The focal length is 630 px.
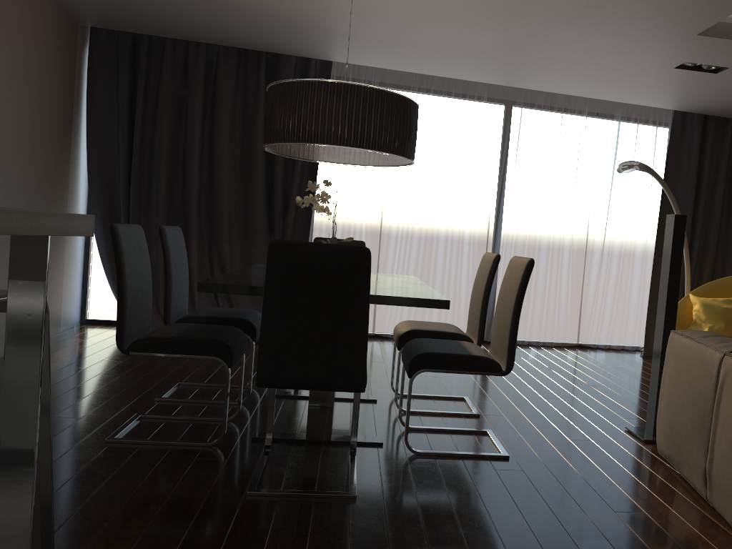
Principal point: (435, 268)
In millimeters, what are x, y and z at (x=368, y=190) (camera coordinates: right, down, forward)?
(-648, -756, 6118)

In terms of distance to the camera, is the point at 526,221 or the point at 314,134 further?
the point at 526,221

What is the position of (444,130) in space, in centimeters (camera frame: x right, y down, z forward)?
(10, -137, 626)

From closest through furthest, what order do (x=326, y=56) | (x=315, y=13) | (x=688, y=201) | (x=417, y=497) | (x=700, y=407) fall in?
1. (x=417, y=497)
2. (x=700, y=407)
3. (x=315, y=13)
4. (x=326, y=56)
5. (x=688, y=201)

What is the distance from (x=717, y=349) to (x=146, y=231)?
468cm

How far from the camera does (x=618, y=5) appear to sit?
3.75m

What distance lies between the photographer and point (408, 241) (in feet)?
20.4

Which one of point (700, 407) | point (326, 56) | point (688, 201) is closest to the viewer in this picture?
point (700, 407)

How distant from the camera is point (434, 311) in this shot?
20.7 feet

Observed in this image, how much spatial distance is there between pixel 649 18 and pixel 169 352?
3.37 m

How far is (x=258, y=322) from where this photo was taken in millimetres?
3647

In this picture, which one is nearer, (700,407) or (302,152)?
(700,407)

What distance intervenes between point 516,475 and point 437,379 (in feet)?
5.97

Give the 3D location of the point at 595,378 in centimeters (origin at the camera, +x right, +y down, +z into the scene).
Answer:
(131, 90, 514)

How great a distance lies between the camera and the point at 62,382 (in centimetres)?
368

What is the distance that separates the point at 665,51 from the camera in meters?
4.50

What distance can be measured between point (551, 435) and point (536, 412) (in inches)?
18.0

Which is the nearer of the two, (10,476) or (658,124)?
(10,476)

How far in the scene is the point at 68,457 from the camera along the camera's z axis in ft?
8.43

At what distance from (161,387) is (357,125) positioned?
2.03 m

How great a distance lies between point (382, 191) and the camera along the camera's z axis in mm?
6117

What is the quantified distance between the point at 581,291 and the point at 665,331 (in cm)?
315

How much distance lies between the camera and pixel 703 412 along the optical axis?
2.65 meters
